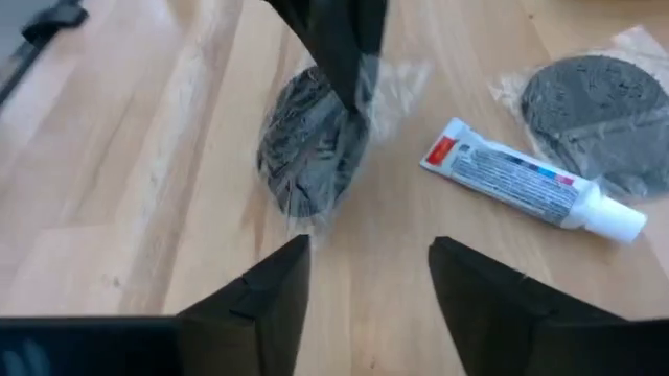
the white tube distance from fingertips: 10 cm
